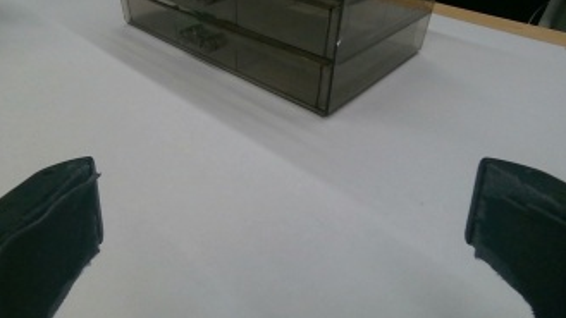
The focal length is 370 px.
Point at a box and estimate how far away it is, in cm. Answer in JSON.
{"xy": [274, 7], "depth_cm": 21.9}
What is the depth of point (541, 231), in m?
0.069
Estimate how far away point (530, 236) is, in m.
0.071
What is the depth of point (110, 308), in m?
0.136
